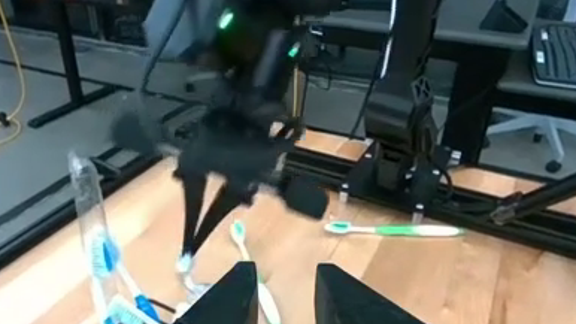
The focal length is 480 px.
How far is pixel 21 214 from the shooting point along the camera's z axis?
2061 millimetres

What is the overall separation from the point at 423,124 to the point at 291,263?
0.856ft

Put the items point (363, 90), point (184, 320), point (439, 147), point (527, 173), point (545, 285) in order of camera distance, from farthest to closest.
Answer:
point (363, 90)
point (527, 173)
point (439, 147)
point (545, 285)
point (184, 320)

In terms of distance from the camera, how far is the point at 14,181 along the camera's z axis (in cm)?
229.7

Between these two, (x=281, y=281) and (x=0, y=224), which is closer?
(x=281, y=281)

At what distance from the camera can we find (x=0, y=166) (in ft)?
7.89

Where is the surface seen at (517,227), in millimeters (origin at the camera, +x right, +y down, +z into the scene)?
(299, 88, 662)

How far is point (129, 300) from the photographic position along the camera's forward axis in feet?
1.20

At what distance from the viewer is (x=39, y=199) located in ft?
7.11

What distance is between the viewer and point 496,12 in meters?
1.02

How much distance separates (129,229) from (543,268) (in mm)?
531

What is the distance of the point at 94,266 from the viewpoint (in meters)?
0.33

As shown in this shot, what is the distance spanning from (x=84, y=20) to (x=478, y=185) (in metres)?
4.62

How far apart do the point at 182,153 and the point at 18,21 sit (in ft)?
16.78

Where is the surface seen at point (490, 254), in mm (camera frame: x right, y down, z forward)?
(255, 119, 634)

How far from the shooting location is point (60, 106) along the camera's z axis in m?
3.11

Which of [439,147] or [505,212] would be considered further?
[439,147]

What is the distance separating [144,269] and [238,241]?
4.92 inches

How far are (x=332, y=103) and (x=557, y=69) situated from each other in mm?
2221

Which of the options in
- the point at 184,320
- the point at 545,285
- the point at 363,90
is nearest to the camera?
the point at 184,320

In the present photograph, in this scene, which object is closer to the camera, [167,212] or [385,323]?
[385,323]

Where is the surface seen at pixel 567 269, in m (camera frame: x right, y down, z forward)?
(0.341, 0.133, 0.617)

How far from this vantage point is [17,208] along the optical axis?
2.08 meters
